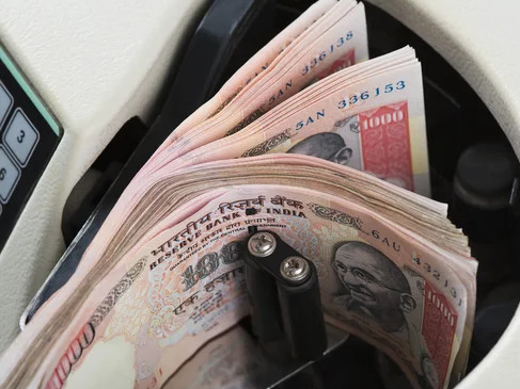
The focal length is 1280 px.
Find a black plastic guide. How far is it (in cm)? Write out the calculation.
Pixel: (284, 296)
Edge pixels: (254, 227), (309, 359)
Size in pixels = √((309 - 254)² + (359 - 227)²) = 143 px
Real size ≈ 4.2 cm
Depth = focal length × real size / size in pixels = 1280 × 4.2 / 143 = 37.6 cm
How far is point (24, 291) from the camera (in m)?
0.35
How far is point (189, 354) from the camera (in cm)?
40.7
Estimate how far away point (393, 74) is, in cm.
36.9
